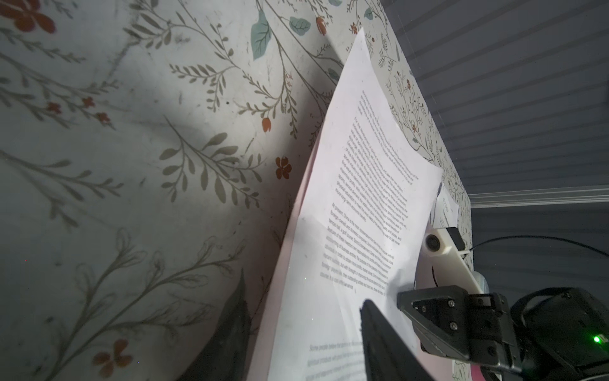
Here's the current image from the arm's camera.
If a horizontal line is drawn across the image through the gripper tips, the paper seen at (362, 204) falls above it.
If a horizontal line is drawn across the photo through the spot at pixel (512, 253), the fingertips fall below it.
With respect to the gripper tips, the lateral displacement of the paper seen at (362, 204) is 5.3 cm right.
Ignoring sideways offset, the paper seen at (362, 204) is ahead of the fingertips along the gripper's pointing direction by 10.2 cm.
